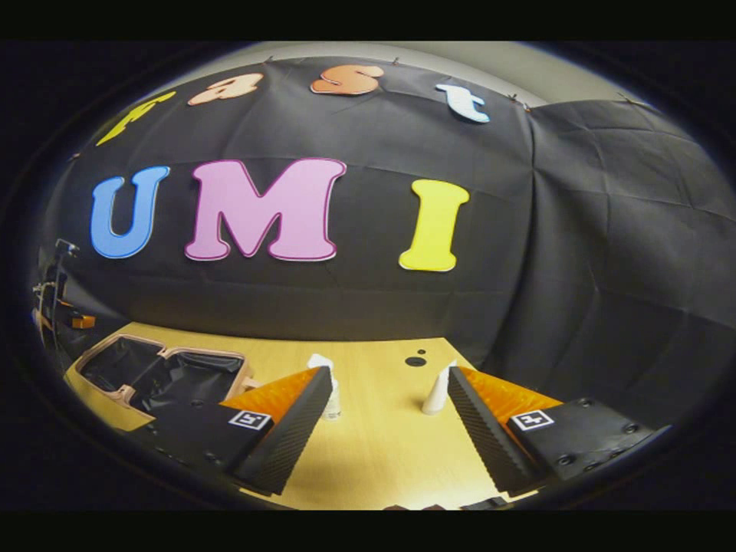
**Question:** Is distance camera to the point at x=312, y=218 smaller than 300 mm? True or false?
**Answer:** false

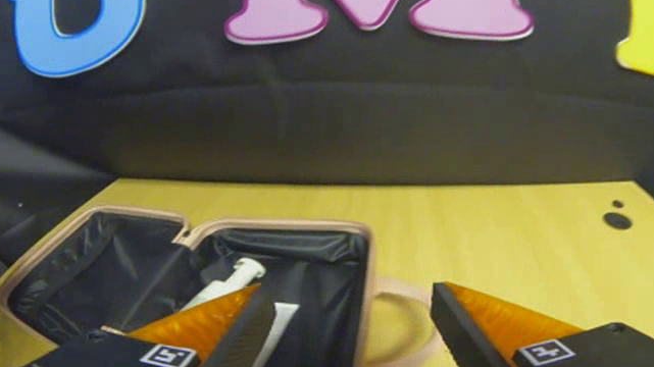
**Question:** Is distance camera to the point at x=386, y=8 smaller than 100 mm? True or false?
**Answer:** false

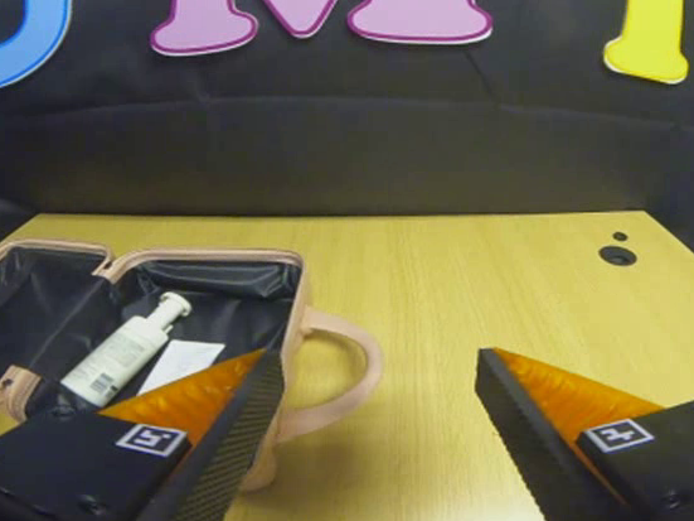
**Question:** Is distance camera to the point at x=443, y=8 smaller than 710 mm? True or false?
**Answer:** true

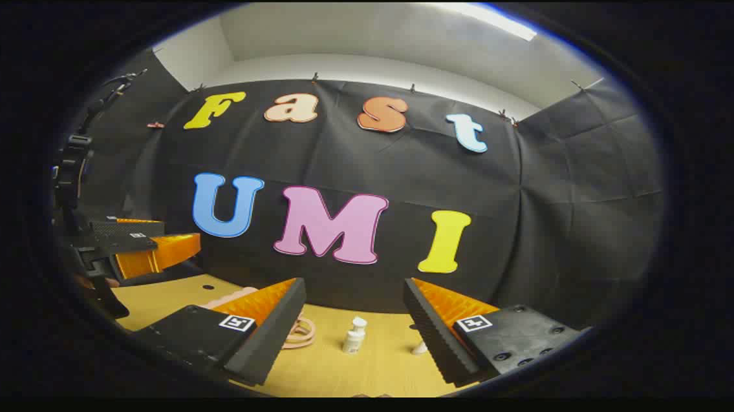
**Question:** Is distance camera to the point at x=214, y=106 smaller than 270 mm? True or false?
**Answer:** false

